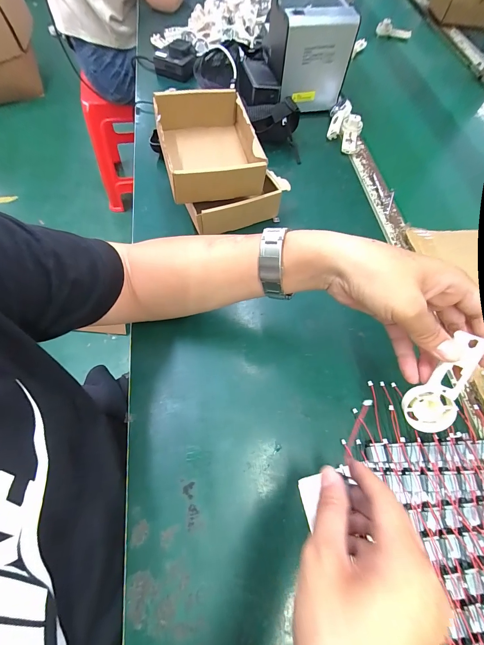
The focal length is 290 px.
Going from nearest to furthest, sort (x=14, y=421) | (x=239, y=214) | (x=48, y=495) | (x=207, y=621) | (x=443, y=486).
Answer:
(x=14, y=421)
(x=48, y=495)
(x=207, y=621)
(x=443, y=486)
(x=239, y=214)

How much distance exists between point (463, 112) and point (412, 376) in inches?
33.41

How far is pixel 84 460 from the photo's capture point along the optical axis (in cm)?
28.7

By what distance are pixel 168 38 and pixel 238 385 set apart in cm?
80.8

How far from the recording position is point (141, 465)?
0.324m

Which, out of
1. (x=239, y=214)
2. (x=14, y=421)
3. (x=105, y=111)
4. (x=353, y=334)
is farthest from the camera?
(x=105, y=111)

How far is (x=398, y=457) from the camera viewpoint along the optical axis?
1.041ft

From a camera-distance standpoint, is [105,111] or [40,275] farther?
[105,111]

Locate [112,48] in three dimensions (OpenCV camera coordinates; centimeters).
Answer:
(-38.7, -82.0, 87.7)

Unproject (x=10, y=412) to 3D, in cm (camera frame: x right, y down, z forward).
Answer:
(-16.3, 6.3, 20.6)

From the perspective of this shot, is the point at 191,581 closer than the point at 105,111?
Yes

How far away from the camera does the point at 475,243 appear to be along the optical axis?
1.596 ft

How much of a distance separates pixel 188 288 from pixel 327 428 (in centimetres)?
22.5

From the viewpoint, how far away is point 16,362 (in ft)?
0.724

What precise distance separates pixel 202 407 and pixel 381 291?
0.233 metres

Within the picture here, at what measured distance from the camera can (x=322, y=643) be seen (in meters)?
0.145

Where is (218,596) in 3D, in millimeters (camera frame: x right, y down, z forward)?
(-23, 258, 276)

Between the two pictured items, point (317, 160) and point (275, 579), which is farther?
point (317, 160)

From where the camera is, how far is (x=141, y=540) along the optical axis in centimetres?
29.3

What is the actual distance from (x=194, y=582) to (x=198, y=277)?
0.295 metres

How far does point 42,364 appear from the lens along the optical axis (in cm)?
24.9

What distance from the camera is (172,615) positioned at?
26.9 cm

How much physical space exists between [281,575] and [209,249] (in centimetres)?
32.4
